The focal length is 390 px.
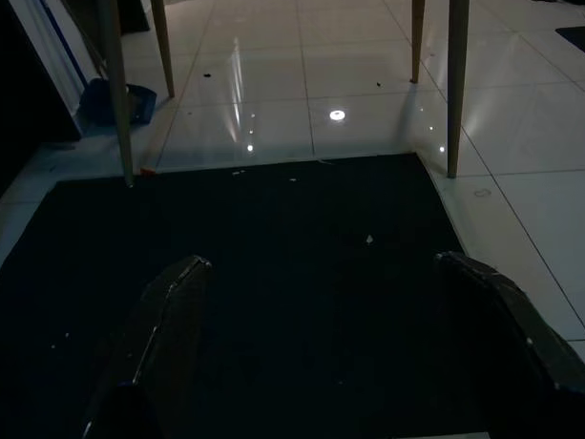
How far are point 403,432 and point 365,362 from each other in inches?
6.05

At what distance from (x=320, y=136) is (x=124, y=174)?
707 mm

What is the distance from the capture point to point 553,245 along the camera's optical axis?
3.421 feet

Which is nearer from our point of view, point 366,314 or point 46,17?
point 366,314

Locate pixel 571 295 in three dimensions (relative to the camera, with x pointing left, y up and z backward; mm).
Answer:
(-675, -184, -939)

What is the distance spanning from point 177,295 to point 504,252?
1122 mm

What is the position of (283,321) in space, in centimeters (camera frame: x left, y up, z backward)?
(2.0, -24.4, -94.4)

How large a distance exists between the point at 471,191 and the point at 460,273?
48.61 inches

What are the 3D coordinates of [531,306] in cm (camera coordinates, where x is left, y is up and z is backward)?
(-4.8, -1.8, -7.8)

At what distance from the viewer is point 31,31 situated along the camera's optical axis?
52.05 inches

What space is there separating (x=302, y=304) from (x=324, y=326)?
0.266ft

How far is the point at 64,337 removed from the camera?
95.7cm

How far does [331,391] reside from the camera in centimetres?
82.9

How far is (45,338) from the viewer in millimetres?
958

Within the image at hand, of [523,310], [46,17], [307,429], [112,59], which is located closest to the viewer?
[523,310]

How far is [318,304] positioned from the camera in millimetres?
968

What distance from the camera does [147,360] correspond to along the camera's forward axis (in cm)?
7.1

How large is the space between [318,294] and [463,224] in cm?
47.6

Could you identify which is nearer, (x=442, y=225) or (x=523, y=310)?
(x=523, y=310)

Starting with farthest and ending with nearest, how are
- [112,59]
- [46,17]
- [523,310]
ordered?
1. [46,17]
2. [112,59]
3. [523,310]

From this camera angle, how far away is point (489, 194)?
1194 mm

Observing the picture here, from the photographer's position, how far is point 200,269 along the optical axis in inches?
4.16

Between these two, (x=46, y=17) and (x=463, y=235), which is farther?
(x=46, y=17)
